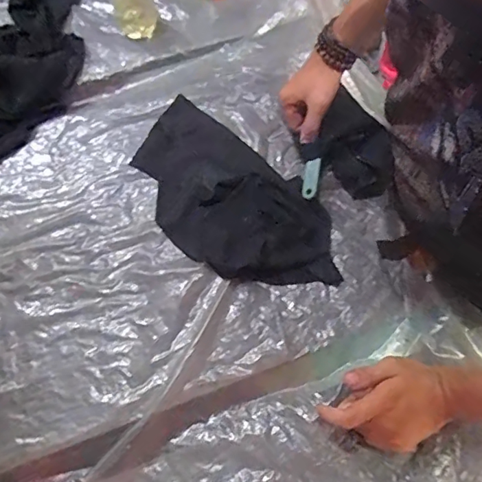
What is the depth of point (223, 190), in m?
0.645
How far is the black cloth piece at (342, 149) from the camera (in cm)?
66.1
